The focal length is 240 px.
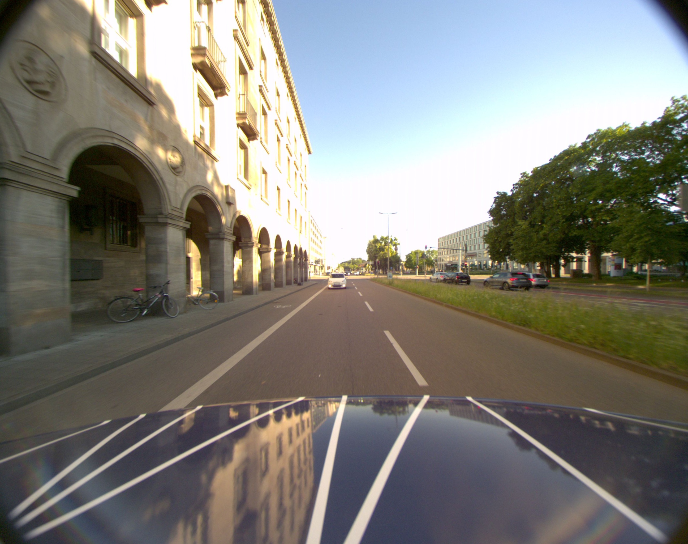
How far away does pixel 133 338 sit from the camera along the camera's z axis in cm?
585

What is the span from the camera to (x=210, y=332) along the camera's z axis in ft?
22.8

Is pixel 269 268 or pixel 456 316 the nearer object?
pixel 456 316

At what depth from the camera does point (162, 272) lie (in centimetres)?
765

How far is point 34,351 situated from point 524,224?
35162mm

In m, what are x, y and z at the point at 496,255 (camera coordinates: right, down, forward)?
(23.30, -2.98, 37.31)

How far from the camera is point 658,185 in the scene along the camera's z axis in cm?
1740

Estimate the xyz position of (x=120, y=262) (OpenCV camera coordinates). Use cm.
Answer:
(-915, -50, 982)

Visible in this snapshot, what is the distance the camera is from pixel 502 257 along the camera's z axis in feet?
119

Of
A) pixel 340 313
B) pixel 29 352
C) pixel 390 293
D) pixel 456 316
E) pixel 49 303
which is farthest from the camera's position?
pixel 390 293

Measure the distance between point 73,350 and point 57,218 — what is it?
8.78ft

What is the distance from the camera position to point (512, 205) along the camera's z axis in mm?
32709

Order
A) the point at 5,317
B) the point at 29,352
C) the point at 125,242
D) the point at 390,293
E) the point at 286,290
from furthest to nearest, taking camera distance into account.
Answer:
the point at 286,290
the point at 390,293
the point at 125,242
the point at 29,352
the point at 5,317

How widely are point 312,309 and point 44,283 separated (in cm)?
770

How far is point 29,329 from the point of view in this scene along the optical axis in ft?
14.3

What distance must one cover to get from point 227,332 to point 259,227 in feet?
34.0

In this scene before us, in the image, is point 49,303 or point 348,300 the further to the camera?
point 348,300

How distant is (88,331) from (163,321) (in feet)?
5.45

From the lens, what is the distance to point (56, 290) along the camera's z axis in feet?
15.7

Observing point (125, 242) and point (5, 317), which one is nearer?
point (5, 317)

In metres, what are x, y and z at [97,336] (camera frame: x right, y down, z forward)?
(-6.12, 1.51, 5.96)

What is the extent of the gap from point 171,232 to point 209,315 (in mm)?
3131

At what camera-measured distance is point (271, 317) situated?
920cm
